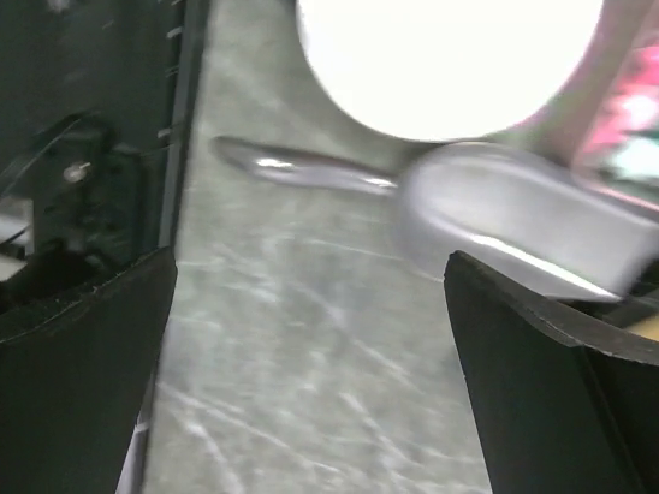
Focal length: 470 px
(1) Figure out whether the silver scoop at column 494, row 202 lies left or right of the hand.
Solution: From what I can see, right.
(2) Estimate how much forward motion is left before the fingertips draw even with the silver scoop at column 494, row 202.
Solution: About 0.098 m.
